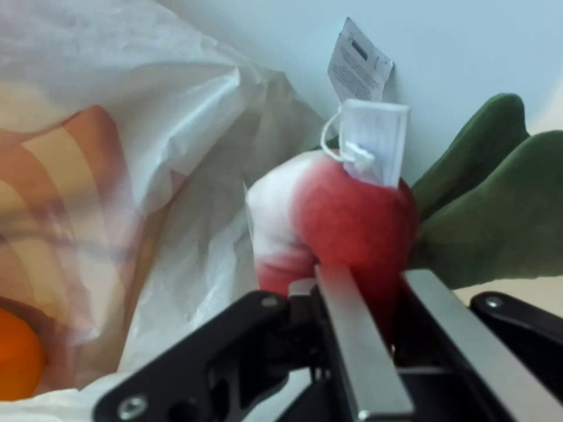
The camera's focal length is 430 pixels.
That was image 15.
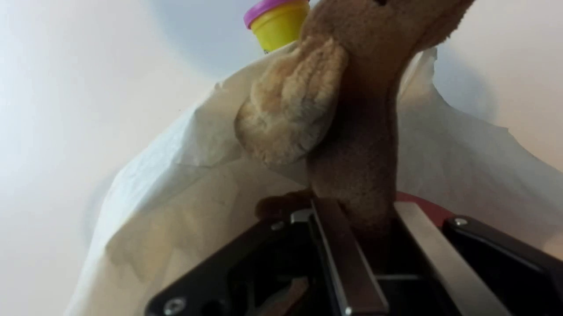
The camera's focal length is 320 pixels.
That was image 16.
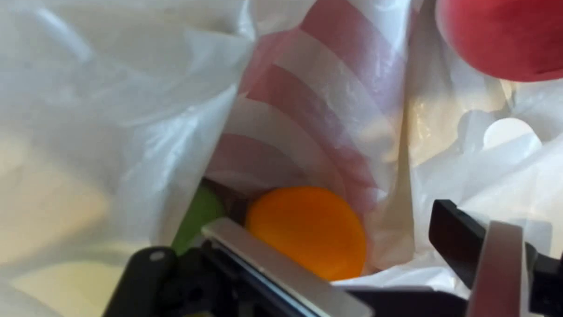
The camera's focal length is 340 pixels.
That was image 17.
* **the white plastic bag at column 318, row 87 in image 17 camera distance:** 0.186 meters
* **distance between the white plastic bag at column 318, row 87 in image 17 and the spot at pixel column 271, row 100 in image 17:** 0.026 meters
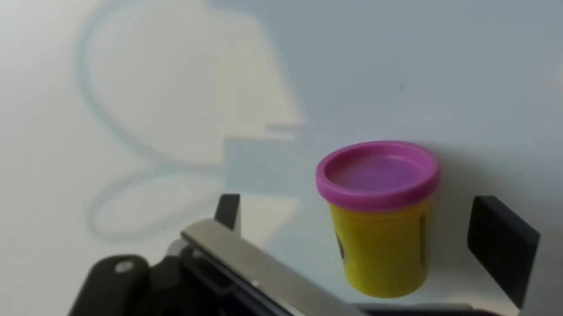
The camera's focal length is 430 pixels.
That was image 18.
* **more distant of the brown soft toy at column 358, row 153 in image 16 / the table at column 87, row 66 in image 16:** the table
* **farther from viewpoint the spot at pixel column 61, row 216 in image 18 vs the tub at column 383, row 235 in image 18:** the spot at pixel column 61, row 216 in image 18
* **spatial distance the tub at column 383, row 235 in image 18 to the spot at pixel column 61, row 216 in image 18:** 0.196 meters
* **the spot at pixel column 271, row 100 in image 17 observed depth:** 0.190 meters
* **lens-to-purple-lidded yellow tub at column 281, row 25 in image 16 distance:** 0.217 meters
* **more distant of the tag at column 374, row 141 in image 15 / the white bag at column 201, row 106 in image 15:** the white bag
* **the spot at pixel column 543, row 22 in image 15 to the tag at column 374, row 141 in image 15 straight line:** 0.146 meters
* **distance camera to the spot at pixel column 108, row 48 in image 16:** 0.270 meters
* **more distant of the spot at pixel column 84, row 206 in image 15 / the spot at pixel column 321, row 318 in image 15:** the spot at pixel column 84, row 206 in image 15
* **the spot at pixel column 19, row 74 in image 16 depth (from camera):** 0.274 meters
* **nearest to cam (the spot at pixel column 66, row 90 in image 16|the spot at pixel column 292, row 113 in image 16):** the spot at pixel column 292, row 113 in image 16
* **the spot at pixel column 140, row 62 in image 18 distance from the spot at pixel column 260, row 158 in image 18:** 0.079 meters
